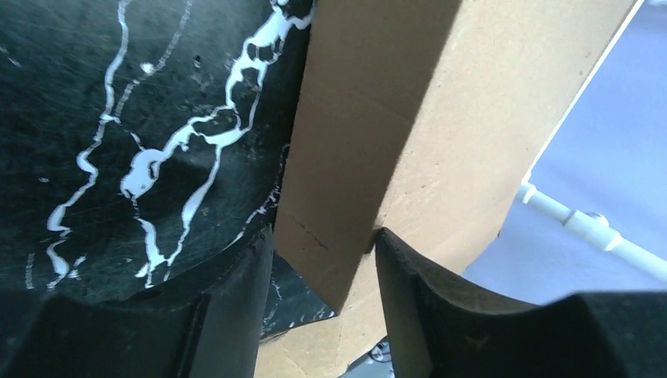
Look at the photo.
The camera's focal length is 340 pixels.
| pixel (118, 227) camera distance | 0.128 metres |
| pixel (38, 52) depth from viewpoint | 0.086 metres |
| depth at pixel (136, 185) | 0.124 metres |
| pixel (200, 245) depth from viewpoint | 0.164 metres |
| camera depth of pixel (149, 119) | 0.115 metres |
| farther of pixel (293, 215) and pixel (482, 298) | pixel (293, 215) |
